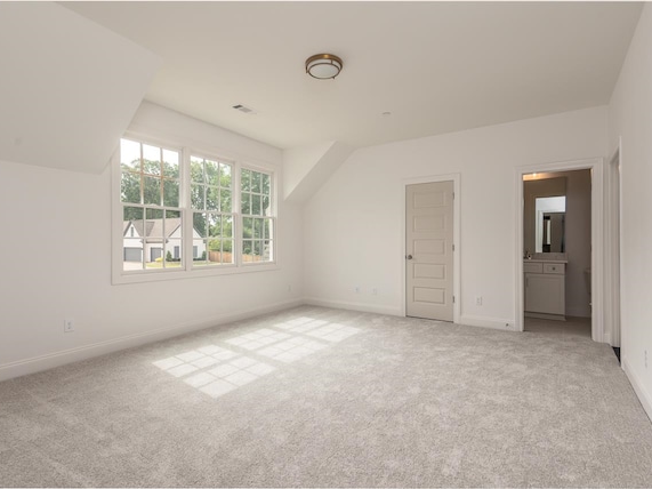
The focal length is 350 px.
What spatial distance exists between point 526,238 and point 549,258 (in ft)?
1.62

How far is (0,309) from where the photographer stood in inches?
117

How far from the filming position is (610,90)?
140 inches

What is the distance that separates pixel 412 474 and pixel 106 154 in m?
3.67

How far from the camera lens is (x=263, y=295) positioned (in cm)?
556

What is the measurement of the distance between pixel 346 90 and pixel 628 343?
3.37 metres

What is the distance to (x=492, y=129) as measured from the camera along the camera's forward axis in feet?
15.1

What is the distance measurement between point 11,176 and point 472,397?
4114 mm

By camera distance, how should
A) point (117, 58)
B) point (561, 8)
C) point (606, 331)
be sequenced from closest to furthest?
point (561, 8)
point (117, 58)
point (606, 331)

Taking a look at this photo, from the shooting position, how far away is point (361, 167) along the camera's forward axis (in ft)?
18.8

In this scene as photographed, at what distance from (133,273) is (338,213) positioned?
3238mm

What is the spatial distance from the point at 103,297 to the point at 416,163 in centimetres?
428

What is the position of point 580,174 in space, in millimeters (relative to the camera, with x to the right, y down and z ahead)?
(3828, -1055, 5280)

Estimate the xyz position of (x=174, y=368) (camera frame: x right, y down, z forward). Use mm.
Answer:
(-1351, 1104, 3172)

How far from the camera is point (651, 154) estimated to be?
222cm

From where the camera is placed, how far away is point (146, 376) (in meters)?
2.99

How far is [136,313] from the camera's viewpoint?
390cm

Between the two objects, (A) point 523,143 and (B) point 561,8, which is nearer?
(B) point 561,8

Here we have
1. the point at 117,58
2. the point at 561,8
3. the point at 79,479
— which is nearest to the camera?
the point at 79,479

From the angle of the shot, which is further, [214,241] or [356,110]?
[214,241]

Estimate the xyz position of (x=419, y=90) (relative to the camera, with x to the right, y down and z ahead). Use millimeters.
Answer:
(947, -1551, 3567)

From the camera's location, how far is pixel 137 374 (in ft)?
9.99

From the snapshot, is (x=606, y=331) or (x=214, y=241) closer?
(x=606, y=331)
